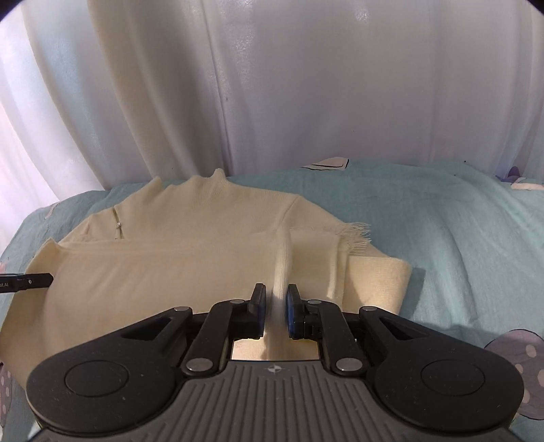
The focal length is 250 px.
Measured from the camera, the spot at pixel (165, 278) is 190 mm away.
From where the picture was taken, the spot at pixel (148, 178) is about 417 mm away.
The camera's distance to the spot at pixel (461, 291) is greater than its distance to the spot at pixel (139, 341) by 94 mm.
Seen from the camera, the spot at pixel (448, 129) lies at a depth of 319 mm.
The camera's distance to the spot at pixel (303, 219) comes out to 238 mm.
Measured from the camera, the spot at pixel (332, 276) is 161 mm away.
